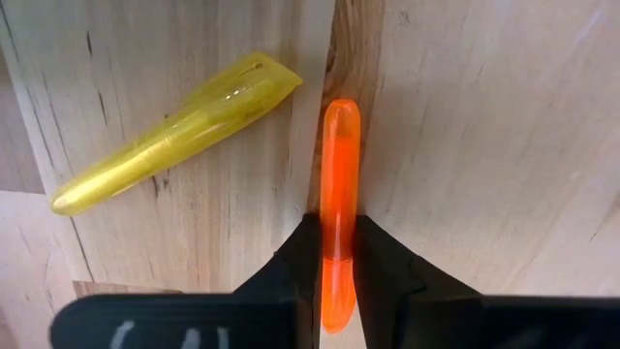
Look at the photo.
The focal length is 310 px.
(1) Any idea how far pixel (243, 62) is from the orange marker at (338, 184), in cm? Tell me briefly.
Solution: It's about 4.4 cm.
(2) Camera-to-pixel (414, 160) range, in cm? Tell me briefly.
Solution: Estimated at 9.9 cm.
(3) Depth of the yellow marker at (174, 131) from the viewer, in cm? Tell me briefly.
Solution: Maybe 8.9 cm.
(4) How far into the scene is the orange marker at (338, 184), counting from the camera, in cm? Tell me briefly.
Solution: Somewhere near 9.5 cm.
(5) how far away is the yellow marker at (174, 131) from pixel (561, 167)
(in cm) Tell me briefly.
Solution: Around 12.1 cm.
(6) How far apart are pixel (91, 166) and pixel (414, 160) in real space, point to point, in cm? Tell me briefly.
Solution: The distance is about 10.3 cm.
